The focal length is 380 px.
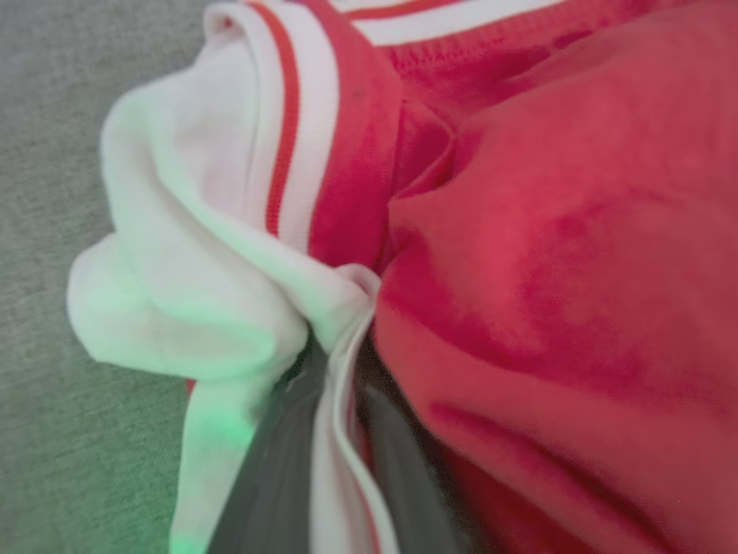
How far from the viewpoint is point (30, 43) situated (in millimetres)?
88

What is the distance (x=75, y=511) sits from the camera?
0.274 ft

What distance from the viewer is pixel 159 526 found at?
8.5 centimetres

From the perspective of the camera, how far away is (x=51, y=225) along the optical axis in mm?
86

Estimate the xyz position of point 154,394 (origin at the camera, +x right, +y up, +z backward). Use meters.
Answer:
(-0.051, -0.028, -0.086)

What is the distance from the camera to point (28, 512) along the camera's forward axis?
8.2 cm

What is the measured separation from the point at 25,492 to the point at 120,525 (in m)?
0.024

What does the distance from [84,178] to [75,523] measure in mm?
84

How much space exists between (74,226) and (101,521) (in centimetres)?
7.2

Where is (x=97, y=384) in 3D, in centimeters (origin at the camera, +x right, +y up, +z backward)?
(-6.5, -2.6, -8.5)

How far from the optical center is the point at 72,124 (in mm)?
88

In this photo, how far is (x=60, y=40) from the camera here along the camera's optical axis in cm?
8.9

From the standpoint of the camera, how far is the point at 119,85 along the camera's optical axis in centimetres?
9.0

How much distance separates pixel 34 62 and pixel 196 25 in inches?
1.74

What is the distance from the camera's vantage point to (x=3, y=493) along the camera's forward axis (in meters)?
0.082

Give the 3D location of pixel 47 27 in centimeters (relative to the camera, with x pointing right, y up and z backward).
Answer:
(-8.7, 6.7, -8.9)
